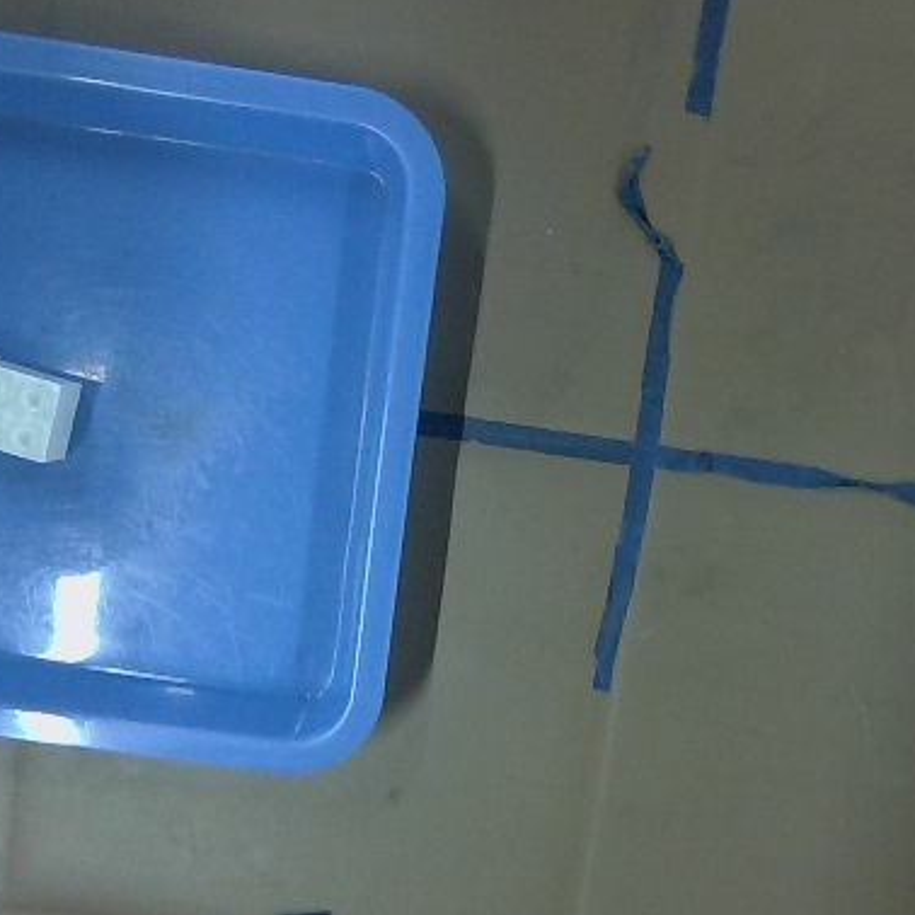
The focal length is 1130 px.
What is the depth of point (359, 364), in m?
0.450
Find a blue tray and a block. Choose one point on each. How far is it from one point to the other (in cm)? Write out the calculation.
Blue tray: pixel (199, 238), depth ≈ 44.4 cm
Block: pixel (20, 407), depth ≈ 43.5 cm
Difference in the image plane ≈ 9.5 cm
Depth difference = 44.4 − 43.5 = 0.9 cm
Straight-line distance = √(difference in the image plane² + depth difference²) = √(9.5² + 0.9²) = 9.5 cm
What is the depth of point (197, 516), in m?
0.461
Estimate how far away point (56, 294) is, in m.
0.447
